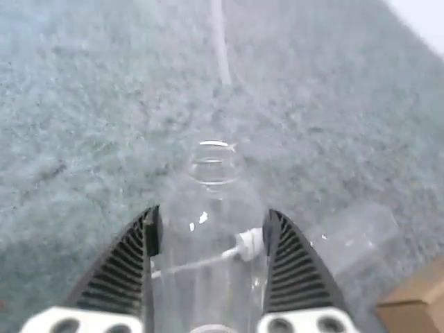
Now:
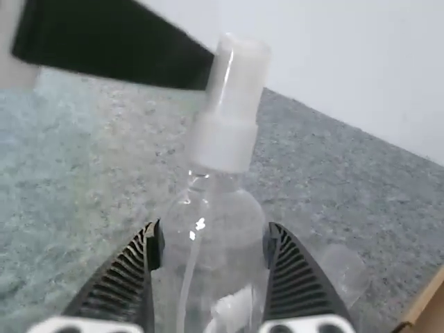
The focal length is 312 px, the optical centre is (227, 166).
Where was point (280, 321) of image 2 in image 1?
on the gripper
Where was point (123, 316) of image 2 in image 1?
on the gripper
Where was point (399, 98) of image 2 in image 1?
out of view
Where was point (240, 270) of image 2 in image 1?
hidden
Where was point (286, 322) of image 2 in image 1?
on the gripper
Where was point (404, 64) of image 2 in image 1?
out of view
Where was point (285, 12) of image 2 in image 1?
out of view
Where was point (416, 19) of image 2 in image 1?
out of view
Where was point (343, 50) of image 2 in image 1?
out of view
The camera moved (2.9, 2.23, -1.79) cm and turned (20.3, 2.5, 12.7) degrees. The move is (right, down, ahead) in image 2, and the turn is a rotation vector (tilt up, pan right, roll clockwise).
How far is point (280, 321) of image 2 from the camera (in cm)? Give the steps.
Match in image 1: it moves with the camera, so can't triangulate
Depth ≈ 7.6 cm
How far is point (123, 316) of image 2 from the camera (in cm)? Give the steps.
Match in image 1: it moves with the camera, so can't triangulate
Depth ≈ 7.9 cm
